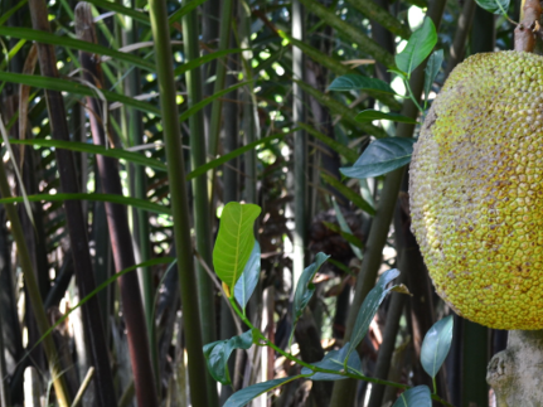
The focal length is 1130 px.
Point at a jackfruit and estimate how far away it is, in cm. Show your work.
Pixel: (515, 190)
Endpoints: (510, 326), (523, 54)
Size in pixels = √((523 − 510)² + (326 − 54)²) = 272 px
Physical size ≈ 35.9 cm
Distance from the camera = focal length × physical size ÷ size in pixels = 1130 × 35.9 ÷ 272 = 149.1 cm
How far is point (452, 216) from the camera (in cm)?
149.8
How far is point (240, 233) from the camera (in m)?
1.579
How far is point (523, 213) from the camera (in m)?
1.465
